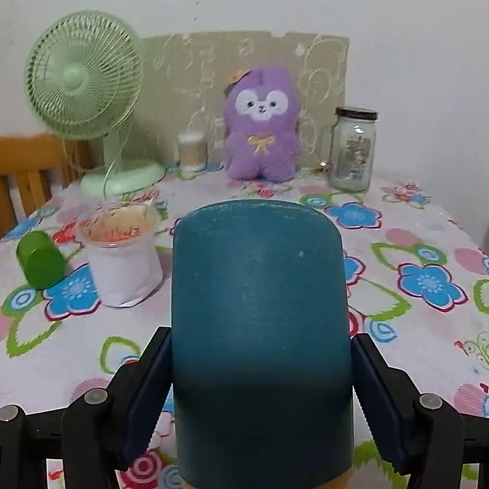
The purple plush at (262, 107) width?
Answer:
12.8 cm
Where along the depth axis is the purple plush at (262, 107), counting from the camera?
Answer:
52.4 cm
How far is the purple plush at (262, 107) from the green desk fan at (84, 64)?
Answer:
30.9 cm
